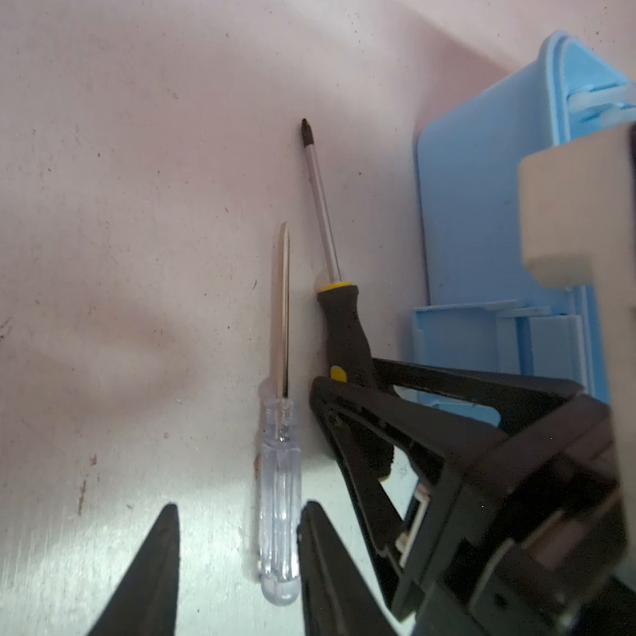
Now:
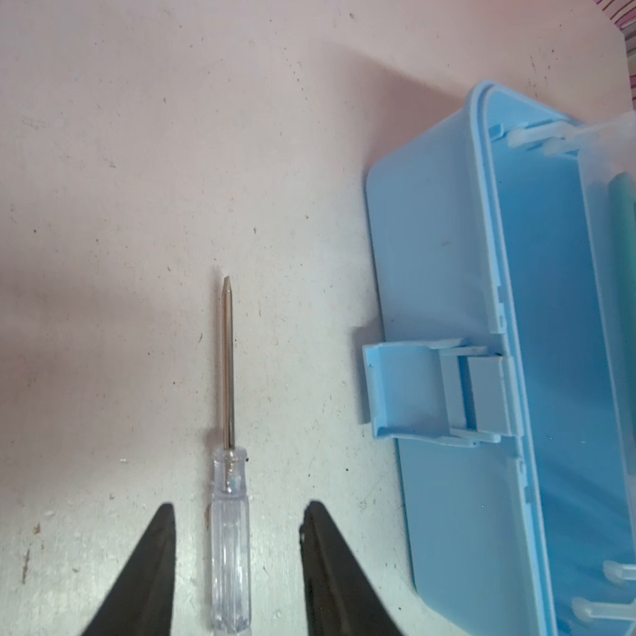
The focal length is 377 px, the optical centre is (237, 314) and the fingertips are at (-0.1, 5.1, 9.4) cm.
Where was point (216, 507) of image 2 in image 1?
[266, 457]
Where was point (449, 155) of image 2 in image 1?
[516, 110]
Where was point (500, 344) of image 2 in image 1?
[566, 303]
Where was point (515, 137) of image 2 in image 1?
[577, 101]
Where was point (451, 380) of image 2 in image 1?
[507, 342]
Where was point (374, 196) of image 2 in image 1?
[426, 158]
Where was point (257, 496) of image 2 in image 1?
[308, 449]
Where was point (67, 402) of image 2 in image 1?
[126, 334]
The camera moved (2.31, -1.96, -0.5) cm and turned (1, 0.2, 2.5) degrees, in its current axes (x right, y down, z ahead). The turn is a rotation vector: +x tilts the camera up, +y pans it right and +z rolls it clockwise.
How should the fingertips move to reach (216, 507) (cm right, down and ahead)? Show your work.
Match in image 1: (266, 457)
Lens distortion: small
Without the rotation = (266, 457) rotated by (-1, -0.2, -2.5) degrees = (271, 463)
Parallax in x = 271 - 216 = 55 px
Pixels from centre = 271 - 237 = 34 px
Depth = (focal length * move right - pixels from centre * move ahead) / parallax = (377 * 2.31 - 34 * (-0.5)) / 55 = (870.87 - (-17)) / 55 = 887.87 / 55 = 16.1 cm
Right of the camera ≈ -0.9 cm
Down from the camera ≈ 7.7 cm
From the fingertips = (right, down, depth) - fingertips = (-0.9, 7.7, 16.1) - (-0.1, 5.1, 9.4) = (-0.8, 2.6, 6.7) cm
Between the fingers? no
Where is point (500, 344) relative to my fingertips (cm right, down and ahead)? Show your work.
Match in image 1: (566, 303)
Lens distortion: small
Without the rotation = (566, 303) rotated by (-1, -0.2, -2.5) degrees = (563, 295)
Parallax in x = 563 - 500 = 63 px
Pixels from centre = 563 - 237 = 326 px
Depth = (focal length * move right - pixels from centre * move ahead) / parallax = (377 * 2.31 - 326 * (-0.5)) / 63 = (870.87 - (-163)) / 63 = 1033.87 / 63 = 16.4 cm
Right of the camera = (x - centre x) * depth / focal length = (500 - 237) * 16.4 / 377 = 11.4 cm
Down from the camera = (y - centre y) * depth / focal length = (344 - 314) * 16.4 / 377 = 1.3 cm
From the fingertips = (right, down, depth) - fingertips = (11.4, 1.3, 16.4) - (-0.1, 5.1, 9.4) = (11.5, -3.8, 7.0) cm
Between the fingers? no
